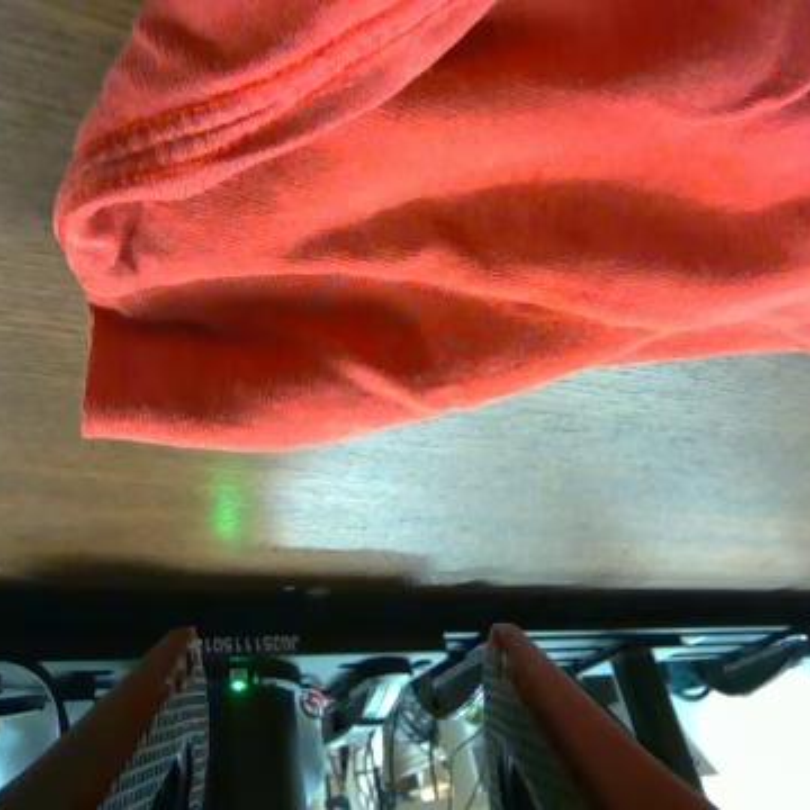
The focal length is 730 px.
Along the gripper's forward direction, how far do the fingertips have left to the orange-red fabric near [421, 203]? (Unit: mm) approx. 64 mm
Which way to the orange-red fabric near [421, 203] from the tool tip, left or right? right
